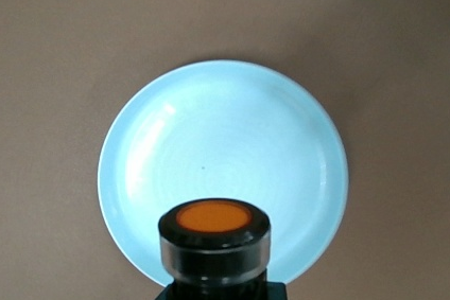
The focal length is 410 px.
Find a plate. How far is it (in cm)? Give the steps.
Position in the image: (217, 128)
Endpoints: (97, 174), (347, 170)
Size in pixels = √((347 - 97)² + (174 - 170)²) = 250 px
True size ≈ 18.8 cm
Distance = focal length × true size / size in pixels = 410 × 18.8 / 250 = 30.8 cm
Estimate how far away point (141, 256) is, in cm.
32.2
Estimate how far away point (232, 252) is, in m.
0.123
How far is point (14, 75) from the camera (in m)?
0.299
